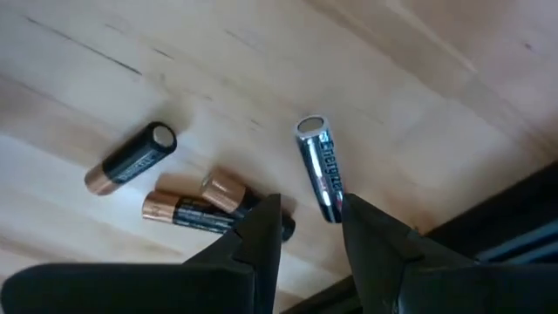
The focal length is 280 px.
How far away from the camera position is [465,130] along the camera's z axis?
0.343 feet

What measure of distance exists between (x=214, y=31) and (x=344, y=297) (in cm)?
16.3

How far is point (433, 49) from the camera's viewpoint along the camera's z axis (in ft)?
0.283

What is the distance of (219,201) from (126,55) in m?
0.066

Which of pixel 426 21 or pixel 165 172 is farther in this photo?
pixel 165 172

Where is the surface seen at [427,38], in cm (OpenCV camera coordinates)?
(4.4, -3.6, 8.5)

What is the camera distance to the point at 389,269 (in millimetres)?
71

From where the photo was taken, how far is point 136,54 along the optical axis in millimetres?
96

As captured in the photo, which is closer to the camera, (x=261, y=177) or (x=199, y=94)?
(x=199, y=94)

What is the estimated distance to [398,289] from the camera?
0.067m

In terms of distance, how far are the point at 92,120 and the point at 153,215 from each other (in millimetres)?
49

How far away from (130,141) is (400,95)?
10.3 centimetres

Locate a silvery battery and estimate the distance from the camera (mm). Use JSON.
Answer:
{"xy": [318, 170], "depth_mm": 107}

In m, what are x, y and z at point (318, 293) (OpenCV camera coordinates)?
(0.026, 0.094, 0.198)

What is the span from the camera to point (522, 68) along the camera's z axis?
0.089m

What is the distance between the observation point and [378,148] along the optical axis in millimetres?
113

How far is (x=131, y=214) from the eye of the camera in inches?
6.22

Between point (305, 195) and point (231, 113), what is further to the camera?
point (305, 195)
